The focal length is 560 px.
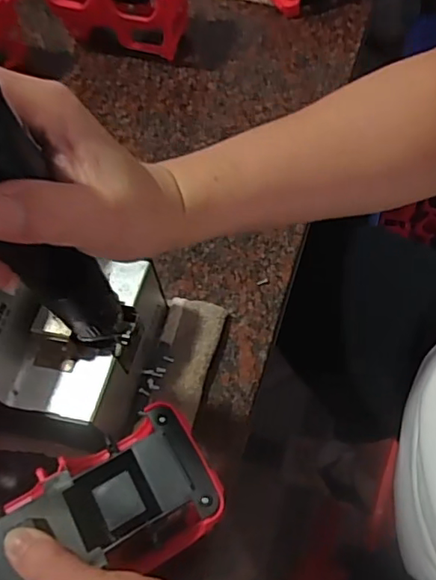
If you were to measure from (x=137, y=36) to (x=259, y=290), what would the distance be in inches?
12.59

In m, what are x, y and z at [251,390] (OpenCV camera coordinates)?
(0.029, 0.080, 0.444)

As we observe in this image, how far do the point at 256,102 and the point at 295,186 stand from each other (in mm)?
334

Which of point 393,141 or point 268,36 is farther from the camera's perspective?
point 268,36

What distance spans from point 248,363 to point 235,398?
3.1 cm

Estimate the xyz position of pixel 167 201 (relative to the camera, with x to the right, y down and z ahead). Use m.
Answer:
(-0.022, -0.041, 0.266)

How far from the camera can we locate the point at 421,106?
12.04 inches

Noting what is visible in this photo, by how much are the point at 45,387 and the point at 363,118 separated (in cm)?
25.5

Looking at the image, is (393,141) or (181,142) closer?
(393,141)

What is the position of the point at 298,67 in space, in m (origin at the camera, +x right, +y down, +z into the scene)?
(0.094, -0.251, 0.631)

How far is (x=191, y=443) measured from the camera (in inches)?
13.43

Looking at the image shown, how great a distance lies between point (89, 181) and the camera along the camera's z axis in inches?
9.03

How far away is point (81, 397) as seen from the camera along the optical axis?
367mm

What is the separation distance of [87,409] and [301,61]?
46.5 cm

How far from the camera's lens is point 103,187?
0.756 feet

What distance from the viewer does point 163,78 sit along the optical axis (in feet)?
2.061

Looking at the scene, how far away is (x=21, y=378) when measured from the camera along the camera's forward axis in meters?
0.375

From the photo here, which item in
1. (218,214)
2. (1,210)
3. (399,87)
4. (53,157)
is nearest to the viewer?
(1,210)

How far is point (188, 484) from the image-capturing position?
32.5 centimetres

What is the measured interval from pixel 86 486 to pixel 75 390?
62mm

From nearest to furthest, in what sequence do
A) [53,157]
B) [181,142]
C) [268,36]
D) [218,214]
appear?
[53,157], [218,214], [181,142], [268,36]

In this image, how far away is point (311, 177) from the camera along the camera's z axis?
301 mm

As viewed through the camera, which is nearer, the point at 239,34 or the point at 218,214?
the point at 218,214
